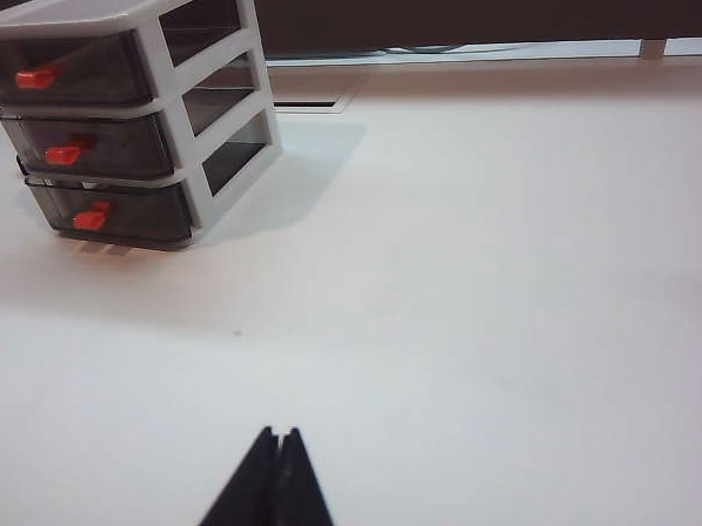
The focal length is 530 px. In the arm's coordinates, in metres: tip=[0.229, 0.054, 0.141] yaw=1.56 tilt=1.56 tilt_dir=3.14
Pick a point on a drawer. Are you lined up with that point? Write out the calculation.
Drawer: pixel (120, 142)
Going straight down, the gripper lands: below the picture
Offset right in the picture ≈ -0.130 m
Offset up in the picture ≈ 0.245 m
Picture right, in the arm's axes = (cos(yaw), sin(yaw)) = (cos(1.56), sin(1.56)) = (0.011, 1.000)
Picture up, in the arm's axes = (-sin(yaw), cos(yaw)) = (-1.000, 0.011)
Move = offset right × picture right + offset up × picture up = -0.130 × (0.011, 1.000) + 0.245 × (-1.000, 0.011) = (-0.246, -0.127) m
Target = tip + move = (0.229, 0.054) + (-0.246, -0.127) = (-0.017, -0.073) m
Length of the move = √((-0.246)² + (-0.127)²) = 0.277 m
Lined up (within 0.02 m)? 0.277 ≥ 0.02, so no
